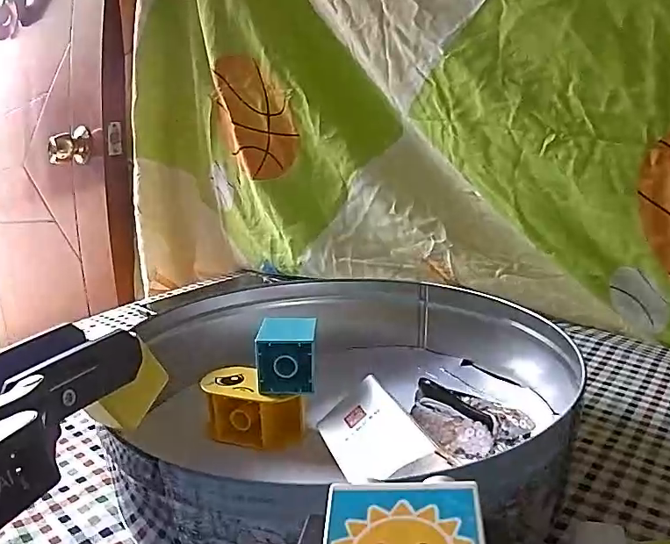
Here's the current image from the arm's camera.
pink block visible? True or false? false
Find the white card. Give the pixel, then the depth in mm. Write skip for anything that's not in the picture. (378, 433), 239 mm
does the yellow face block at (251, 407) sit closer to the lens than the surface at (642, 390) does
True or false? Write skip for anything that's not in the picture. true
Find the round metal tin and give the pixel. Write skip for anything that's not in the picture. (219, 526)
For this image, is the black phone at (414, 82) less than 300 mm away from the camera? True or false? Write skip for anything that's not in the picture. skip
